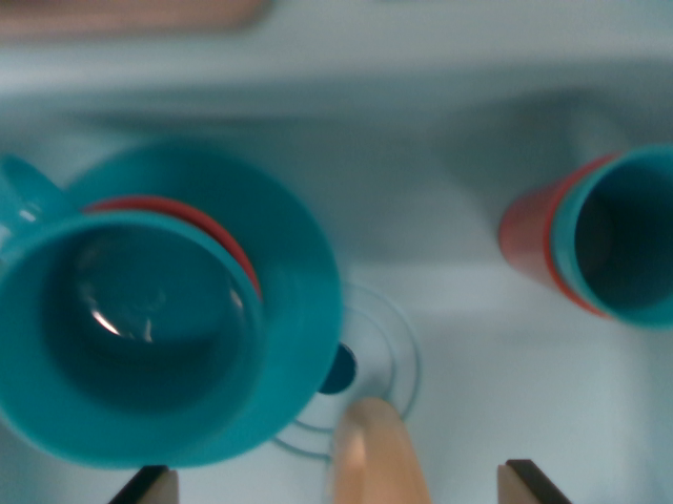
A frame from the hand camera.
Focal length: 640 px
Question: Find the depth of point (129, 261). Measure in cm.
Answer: 17.2cm

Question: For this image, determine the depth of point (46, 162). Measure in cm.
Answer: 19.1cm

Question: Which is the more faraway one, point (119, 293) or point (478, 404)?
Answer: Point (478, 404)

